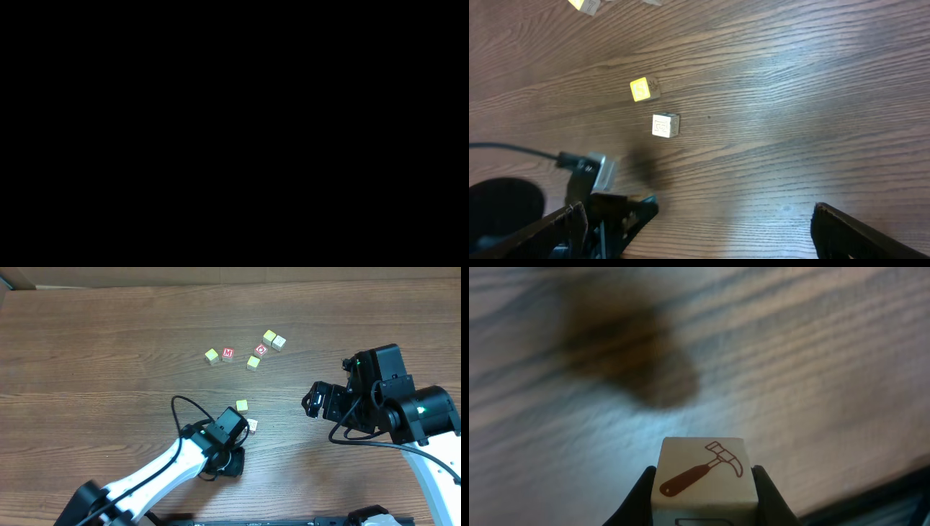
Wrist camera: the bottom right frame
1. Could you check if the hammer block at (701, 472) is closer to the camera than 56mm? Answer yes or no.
no
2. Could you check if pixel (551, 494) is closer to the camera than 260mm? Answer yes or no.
yes
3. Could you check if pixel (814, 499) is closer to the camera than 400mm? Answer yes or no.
yes
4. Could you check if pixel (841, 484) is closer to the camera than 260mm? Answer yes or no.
yes
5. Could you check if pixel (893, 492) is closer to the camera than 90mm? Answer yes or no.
no
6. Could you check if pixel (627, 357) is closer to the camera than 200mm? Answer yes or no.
yes
